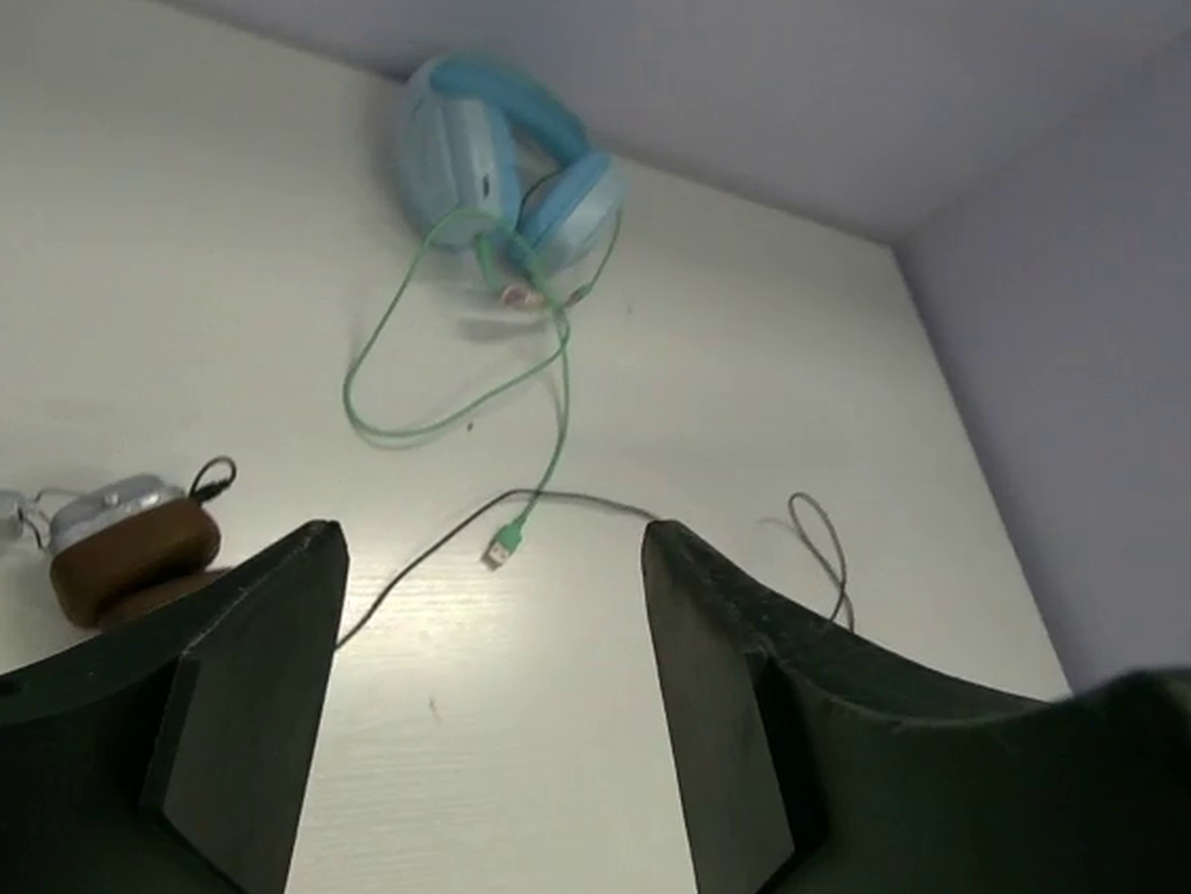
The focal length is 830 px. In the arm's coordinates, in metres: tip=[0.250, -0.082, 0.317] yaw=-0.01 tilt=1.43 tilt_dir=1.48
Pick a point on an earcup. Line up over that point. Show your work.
Earcup: pixel (127, 538)
Where the gripper would land: (190, 772)
Error right in the image ~ -0.053 m
Error up in the image ~ 0.083 m
Image right, in the arm's axes = (cos(yaw), sin(yaw)) = (cos(-0.01), sin(-0.01)) = (1.000, -0.010)
Image up, in the arm's axes = (-sin(yaw), cos(yaw)) = (0.010, 1.000)
Move = error right * image right + error up * image up = -0.053 * (1.000, -0.010) + 0.083 * (0.010, 1.000) = (-0.052, 0.084) m
Goal = tip + move = (0.250, -0.082) + (-0.052, 0.084) = (0.198, 0.002) m
Length of the move = sqrt((-0.052)**2 + 0.084**2) = 0.099 m
Already lined up (within 0.02 m)? 0.099 >= 0.02, so no
